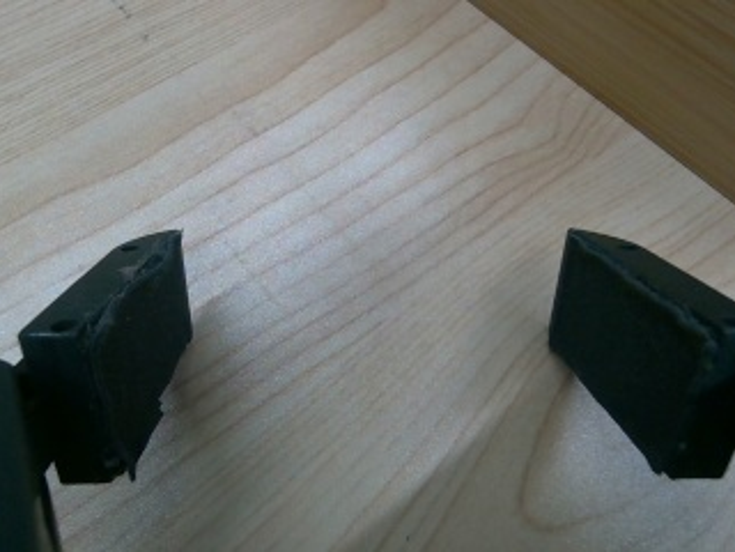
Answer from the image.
What's the depth to the spot at (419,58)?
13.5cm
What's the depth to the spot at (145,63)?
12.9cm
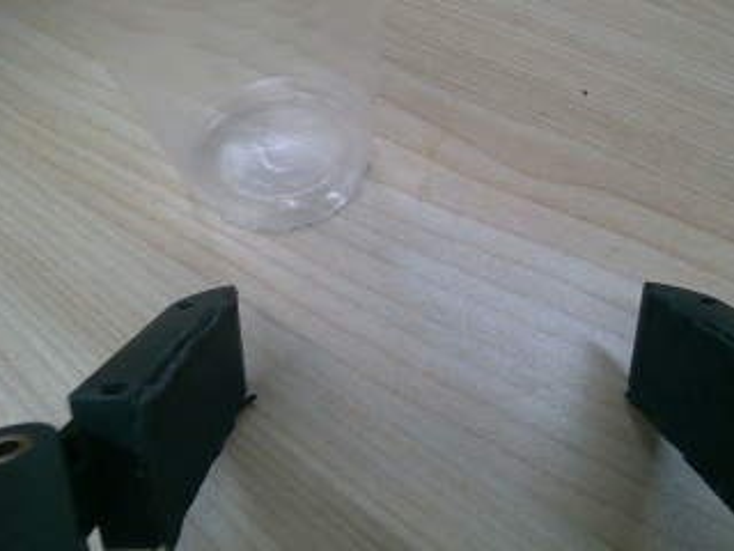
What's the depth to the spot at (480,405)?
9.9cm
What's the depth to the spot at (407,223)?
12.1cm
